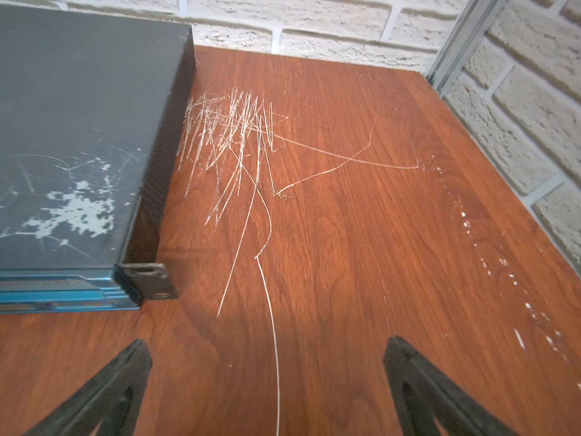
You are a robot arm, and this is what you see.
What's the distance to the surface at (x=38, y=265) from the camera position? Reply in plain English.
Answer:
About 4.1 inches from the camera.
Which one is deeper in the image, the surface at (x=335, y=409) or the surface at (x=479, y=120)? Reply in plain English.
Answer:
It would be the surface at (x=479, y=120).
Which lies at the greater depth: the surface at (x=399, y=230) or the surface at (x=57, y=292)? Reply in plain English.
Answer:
The surface at (x=399, y=230) is the more distant one.
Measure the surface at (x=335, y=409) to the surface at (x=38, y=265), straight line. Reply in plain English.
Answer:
Looks like 6.4 inches.
